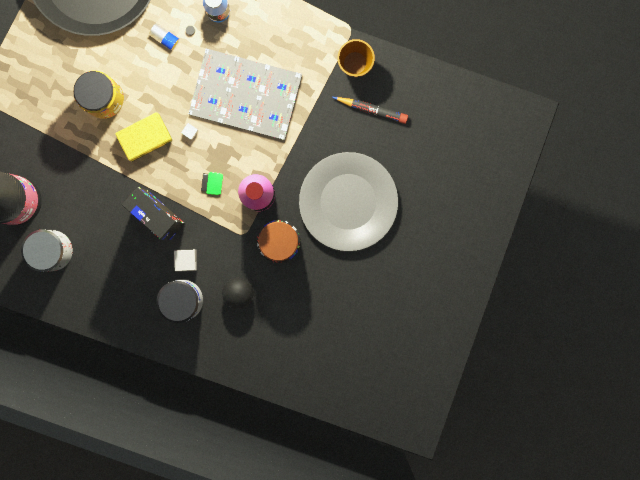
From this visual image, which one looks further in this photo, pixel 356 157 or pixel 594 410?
pixel 594 410

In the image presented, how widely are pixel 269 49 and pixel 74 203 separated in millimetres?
451

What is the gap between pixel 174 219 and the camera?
2715mm

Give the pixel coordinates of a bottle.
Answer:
[256,192]

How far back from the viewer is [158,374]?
3.387m

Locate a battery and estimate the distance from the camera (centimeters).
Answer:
(163,36), 285.6 centimeters

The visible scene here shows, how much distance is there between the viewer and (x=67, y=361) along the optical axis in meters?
3.056

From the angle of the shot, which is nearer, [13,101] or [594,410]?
[13,101]

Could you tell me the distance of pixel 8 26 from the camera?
288.4 cm

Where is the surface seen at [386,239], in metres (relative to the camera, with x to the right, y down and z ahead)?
(0.121, -0.001, 2.881)

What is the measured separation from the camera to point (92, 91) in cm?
274.3

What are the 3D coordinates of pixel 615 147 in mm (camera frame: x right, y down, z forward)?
(665, -208, 3570)

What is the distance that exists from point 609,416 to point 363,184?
102.3 centimetres

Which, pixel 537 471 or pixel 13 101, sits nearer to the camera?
pixel 13 101

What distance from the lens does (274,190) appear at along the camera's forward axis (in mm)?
2855

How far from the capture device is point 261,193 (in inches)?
106.29

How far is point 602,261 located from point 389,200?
2.869ft

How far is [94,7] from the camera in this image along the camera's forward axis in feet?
9.444

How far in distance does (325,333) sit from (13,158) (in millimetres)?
650
